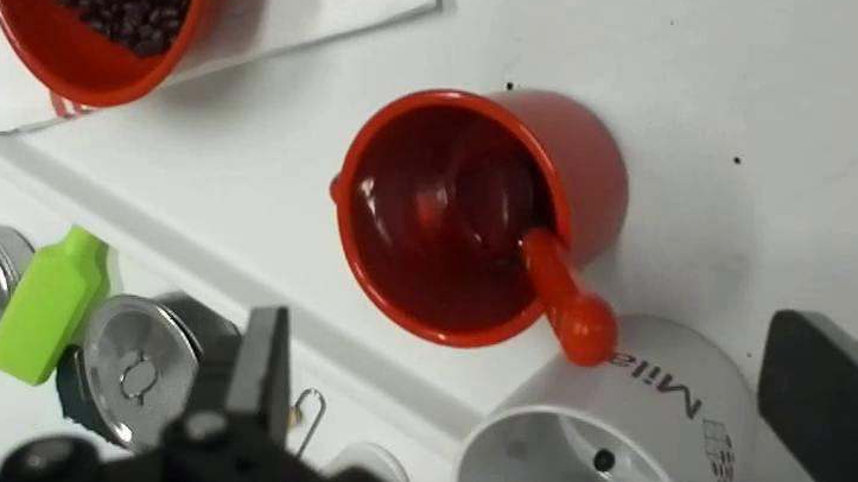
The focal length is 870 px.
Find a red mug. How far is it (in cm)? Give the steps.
Position in the image: (481, 182)
Endpoints: (337, 206), (619, 232)
Span in the image = sqrt((619 - 337)**2 + (232 - 206)**2) = 283 px
Actual span ~ 10.6 cm
Depth = focal length * actual span / span in the image = 870 * 10.6 / 283 = 32.6 cm
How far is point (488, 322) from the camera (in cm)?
30.1
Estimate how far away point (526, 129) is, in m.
0.28
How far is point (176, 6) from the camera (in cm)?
42.4
